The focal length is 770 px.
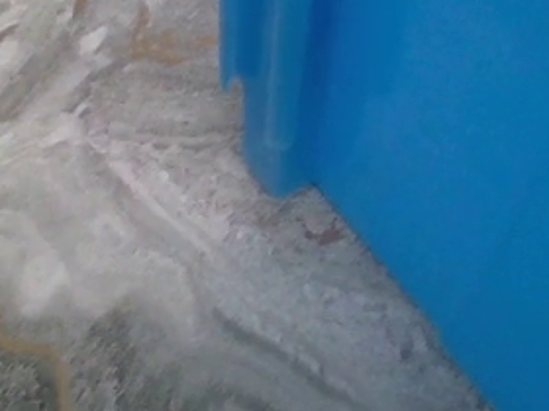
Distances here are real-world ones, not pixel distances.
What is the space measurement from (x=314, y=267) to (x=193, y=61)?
0.225ft

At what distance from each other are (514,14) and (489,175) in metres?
0.030

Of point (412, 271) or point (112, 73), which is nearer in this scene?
point (412, 271)

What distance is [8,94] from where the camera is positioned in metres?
0.198

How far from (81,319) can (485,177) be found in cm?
9.0

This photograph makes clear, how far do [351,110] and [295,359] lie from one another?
5.3cm

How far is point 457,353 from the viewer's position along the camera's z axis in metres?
0.167

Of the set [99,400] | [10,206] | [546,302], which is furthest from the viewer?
[10,206]

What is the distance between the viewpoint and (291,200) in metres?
0.186

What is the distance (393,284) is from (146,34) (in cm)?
9.7

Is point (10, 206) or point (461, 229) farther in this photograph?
point (10, 206)

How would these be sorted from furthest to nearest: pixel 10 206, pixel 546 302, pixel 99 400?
pixel 10 206 → pixel 99 400 → pixel 546 302

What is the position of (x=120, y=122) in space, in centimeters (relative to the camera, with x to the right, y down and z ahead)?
(-4.0, -2.2, 19.6)

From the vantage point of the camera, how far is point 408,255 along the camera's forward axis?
164 mm

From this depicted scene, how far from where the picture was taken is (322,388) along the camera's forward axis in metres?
0.163

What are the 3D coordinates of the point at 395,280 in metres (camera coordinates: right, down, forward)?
(0.026, 0.016, 0.177)

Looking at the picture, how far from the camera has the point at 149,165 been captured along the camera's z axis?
18.9 centimetres

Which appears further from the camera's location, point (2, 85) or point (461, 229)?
point (2, 85)

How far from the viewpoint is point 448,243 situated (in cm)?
14.8

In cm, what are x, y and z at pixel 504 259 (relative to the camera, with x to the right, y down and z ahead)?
(3.7, 0.9, 13.4)

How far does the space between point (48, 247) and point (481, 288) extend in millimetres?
94

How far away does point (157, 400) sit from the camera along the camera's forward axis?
0.159 m

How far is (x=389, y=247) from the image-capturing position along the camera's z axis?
17.0 centimetres
